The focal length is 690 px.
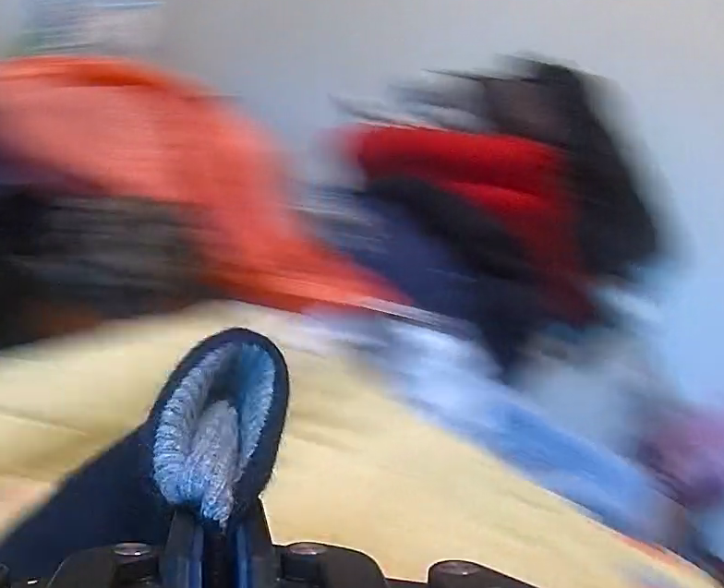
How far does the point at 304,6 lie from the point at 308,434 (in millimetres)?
2253

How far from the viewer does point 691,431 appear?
1757 millimetres

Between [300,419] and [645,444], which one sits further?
[645,444]

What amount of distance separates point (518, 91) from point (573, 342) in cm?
64.0

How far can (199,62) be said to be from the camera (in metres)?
2.549

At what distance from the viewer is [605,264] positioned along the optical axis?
1637mm

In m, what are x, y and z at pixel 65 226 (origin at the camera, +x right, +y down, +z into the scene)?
(-0.223, -0.054, 0.489)

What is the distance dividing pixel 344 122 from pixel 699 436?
1.533 metres

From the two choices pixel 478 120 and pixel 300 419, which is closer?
pixel 300 419

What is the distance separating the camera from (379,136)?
1682mm

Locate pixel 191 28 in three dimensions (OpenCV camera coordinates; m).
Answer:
(-0.614, -1.034, 2.460)

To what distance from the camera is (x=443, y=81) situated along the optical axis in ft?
6.078

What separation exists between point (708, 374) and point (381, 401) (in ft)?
5.970

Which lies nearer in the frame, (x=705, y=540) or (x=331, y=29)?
(x=705, y=540)

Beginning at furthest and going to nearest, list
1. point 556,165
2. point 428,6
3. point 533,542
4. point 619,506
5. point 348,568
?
point 428,6, point 556,165, point 619,506, point 533,542, point 348,568

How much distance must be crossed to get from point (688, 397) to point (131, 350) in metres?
2.028

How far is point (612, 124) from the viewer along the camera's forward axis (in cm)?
172.2

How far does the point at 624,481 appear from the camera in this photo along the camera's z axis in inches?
26.93

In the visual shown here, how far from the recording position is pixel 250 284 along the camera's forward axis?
0.649 meters

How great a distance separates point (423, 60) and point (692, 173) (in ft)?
3.127

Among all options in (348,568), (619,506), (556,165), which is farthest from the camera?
(556,165)

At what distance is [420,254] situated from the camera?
145.4 centimetres

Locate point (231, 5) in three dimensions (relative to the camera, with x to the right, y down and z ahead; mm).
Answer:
(-461, -1129, 2482)
